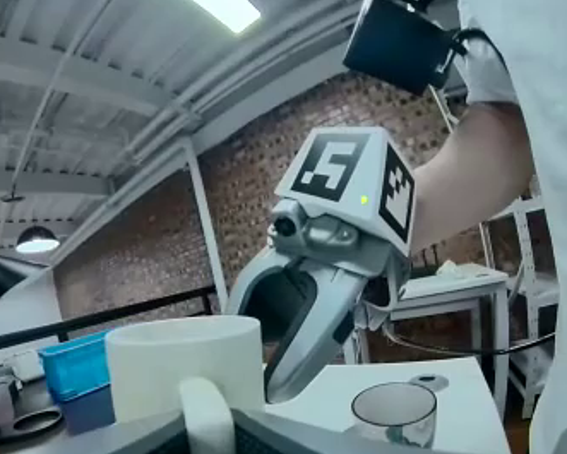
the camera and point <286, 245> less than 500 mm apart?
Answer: Yes
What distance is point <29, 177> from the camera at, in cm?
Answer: 238.7 cm
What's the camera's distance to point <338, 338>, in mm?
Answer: 155 mm
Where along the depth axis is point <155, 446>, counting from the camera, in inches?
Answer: 2.1 in
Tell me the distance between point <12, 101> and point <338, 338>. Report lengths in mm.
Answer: 2974 mm
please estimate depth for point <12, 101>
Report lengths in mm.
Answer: 1469 mm
